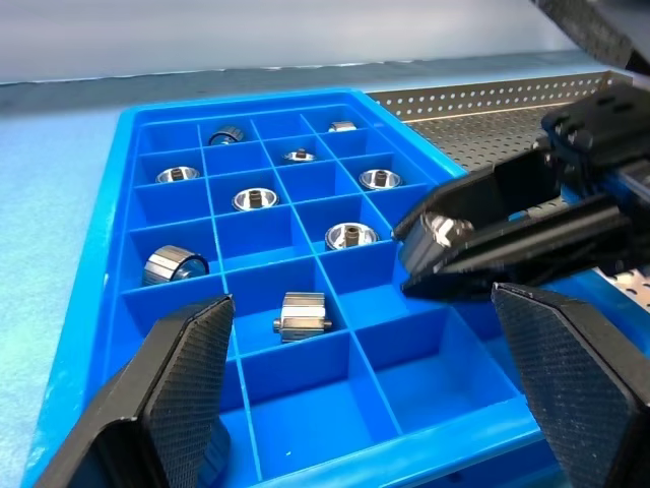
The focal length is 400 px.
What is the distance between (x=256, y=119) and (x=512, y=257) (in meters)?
0.32

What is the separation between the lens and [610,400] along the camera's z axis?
0.206ft

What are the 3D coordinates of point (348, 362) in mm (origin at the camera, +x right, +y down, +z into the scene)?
(10, 55, 192)

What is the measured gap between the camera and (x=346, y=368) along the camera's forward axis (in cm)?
19.5

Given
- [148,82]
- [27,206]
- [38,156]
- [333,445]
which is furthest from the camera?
[148,82]

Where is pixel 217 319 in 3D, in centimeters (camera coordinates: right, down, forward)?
(-2.6, 1.7, 9.4)

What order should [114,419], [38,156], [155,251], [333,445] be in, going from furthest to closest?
[38,156] → [155,251] → [333,445] → [114,419]

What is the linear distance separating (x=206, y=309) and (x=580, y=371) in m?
0.07

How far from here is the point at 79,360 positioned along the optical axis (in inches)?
5.68

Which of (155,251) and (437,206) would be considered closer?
(437,206)

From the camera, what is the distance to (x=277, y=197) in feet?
0.95

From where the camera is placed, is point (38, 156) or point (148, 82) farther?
point (148, 82)

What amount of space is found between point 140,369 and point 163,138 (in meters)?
0.34

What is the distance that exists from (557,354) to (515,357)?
2.0 centimetres

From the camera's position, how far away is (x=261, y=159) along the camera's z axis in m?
0.35

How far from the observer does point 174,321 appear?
0.08 metres

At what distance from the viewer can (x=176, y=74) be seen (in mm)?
669

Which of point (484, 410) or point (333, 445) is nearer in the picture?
point (484, 410)

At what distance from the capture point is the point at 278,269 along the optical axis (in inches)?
8.66

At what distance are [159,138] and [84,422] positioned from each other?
35.3 cm

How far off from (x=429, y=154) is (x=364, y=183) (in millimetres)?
53

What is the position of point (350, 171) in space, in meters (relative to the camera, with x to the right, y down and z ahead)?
(0.019, -0.061, 0.325)

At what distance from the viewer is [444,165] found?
0.28 meters
